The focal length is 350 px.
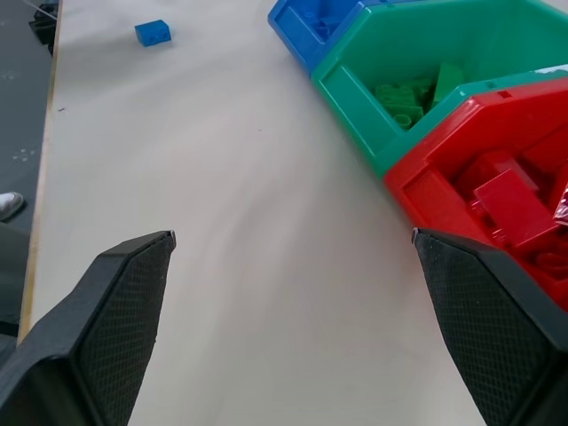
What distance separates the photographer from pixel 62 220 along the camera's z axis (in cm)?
22.6

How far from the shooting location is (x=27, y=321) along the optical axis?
0.178 meters

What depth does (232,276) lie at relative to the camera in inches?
8.03

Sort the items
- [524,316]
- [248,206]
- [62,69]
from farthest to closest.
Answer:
[62,69], [248,206], [524,316]

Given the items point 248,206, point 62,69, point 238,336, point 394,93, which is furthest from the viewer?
point 62,69

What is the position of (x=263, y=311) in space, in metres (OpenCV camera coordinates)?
(-0.009, 0.054, 0.191)

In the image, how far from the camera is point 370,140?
0.768 ft

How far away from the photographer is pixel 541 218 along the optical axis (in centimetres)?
16.2

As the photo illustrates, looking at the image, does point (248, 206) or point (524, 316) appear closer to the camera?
point (524, 316)

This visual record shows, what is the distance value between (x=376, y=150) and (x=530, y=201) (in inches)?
3.65

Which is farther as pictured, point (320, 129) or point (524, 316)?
point (320, 129)

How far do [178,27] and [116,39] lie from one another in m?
0.072

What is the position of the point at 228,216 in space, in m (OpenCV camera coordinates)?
(-0.034, 0.003, 0.233)

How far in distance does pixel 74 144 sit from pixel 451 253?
28.3 centimetres

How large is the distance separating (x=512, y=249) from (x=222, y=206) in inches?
6.63

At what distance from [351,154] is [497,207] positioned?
11.8 centimetres

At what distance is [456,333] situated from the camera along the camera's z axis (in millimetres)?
80

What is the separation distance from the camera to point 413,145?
0.208 meters

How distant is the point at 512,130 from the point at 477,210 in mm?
61

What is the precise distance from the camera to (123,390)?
0.220 feet

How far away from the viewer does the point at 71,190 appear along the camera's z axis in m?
0.243

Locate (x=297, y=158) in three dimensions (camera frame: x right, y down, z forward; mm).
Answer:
(14, -40, 267)

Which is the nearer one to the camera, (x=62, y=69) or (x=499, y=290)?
(x=499, y=290)
